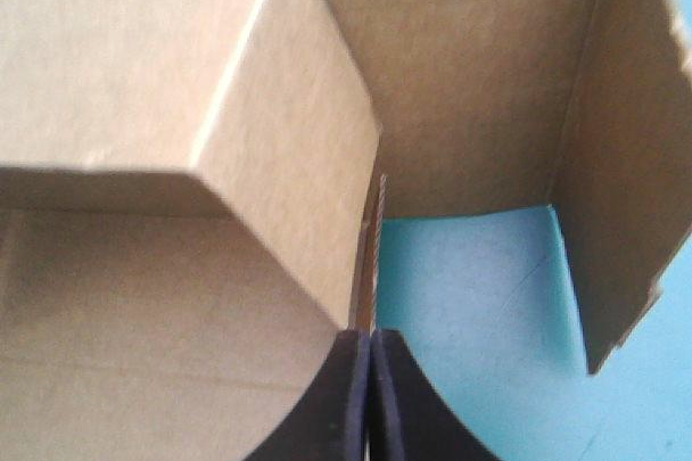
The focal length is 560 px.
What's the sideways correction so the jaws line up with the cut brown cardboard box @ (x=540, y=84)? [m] The lateral move that lines the hand up with the cut brown cardboard box @ (x=540, y=84) is 0.073 m to the right.
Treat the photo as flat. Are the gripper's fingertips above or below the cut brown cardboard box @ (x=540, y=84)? The gripper's fingertips appear below the cut brown cardboard box @ (x=540, y=84) in the photo.
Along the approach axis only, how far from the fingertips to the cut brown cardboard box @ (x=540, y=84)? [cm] The approach depth from the fingertips to the cut brown cardboard box @ (x=540, y=84) is about 14.0 cm.
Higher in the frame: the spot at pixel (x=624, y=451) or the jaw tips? The jaw tips are higher in the frame.
